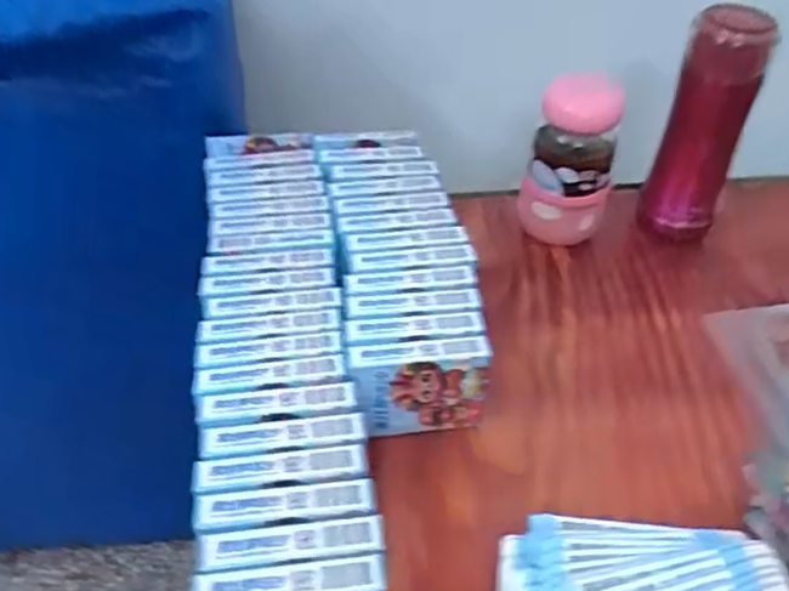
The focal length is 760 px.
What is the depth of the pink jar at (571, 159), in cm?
64.9
